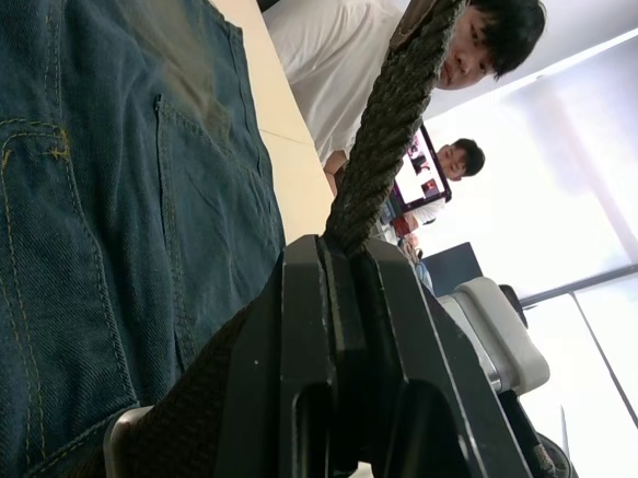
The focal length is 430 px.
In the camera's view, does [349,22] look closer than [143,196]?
No

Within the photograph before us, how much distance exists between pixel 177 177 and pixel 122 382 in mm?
157

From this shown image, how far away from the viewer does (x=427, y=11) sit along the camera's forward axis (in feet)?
0.26

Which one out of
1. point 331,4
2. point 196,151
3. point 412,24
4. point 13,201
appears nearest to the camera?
point 412,24

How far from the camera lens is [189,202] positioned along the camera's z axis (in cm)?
29.6

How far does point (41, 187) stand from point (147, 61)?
0.535 feet

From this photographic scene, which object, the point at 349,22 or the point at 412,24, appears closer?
the point at 412,24

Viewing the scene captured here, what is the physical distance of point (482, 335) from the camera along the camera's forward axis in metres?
0.15

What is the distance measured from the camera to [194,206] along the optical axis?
29.9cm

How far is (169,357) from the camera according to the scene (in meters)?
0.20

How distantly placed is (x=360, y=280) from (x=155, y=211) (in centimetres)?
19.3

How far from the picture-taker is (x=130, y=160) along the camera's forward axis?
232 mm

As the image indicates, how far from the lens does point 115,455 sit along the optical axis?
98 millimetres

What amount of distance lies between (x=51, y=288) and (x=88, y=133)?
3.29 inches

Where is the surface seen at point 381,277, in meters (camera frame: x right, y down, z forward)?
(0.010, 0.006, 0.072)

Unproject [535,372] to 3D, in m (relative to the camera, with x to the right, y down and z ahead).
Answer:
(0.073, 0.045, 0.147)

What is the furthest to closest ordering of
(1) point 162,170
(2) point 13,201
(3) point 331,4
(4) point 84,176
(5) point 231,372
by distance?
(3) point 331,4, (1) point 162,170, (4) point 84,176, (2) point 13,201, (5) point 231,372

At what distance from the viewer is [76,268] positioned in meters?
0.17

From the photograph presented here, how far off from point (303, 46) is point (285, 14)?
0.257 feet

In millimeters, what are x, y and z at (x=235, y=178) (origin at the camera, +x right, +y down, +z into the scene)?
(-71, -51, 367)

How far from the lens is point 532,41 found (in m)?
0.89

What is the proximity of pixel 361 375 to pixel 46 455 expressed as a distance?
127 mm

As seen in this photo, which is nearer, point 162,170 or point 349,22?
point 162,170
